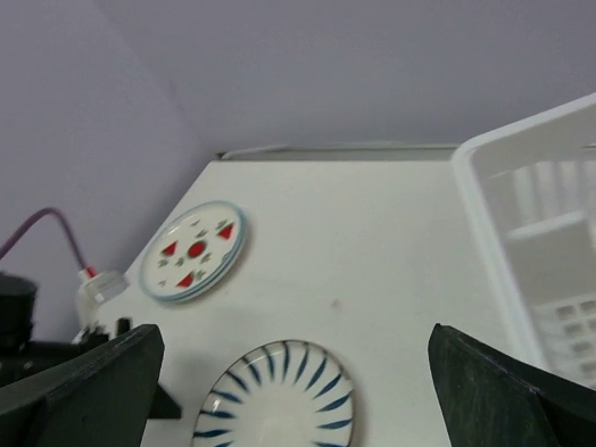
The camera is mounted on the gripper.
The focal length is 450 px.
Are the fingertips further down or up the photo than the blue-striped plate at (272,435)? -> up
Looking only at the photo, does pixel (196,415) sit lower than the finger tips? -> yes
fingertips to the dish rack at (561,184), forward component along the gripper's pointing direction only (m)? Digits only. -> 0.252
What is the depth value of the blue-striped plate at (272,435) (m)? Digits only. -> 0.483
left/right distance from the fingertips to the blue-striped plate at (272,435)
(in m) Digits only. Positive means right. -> -0.023
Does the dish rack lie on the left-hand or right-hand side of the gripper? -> right
